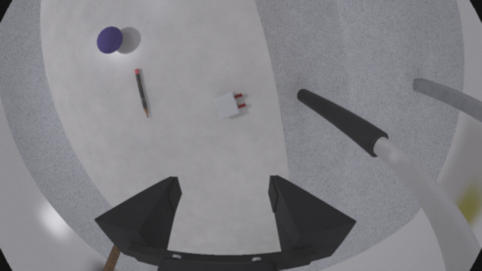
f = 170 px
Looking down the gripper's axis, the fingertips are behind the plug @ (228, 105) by 228 mm.
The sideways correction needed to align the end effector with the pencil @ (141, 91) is 198 mm to the left.
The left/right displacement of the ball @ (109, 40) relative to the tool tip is 240 mm to the left.
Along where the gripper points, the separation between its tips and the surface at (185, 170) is 255 mm.
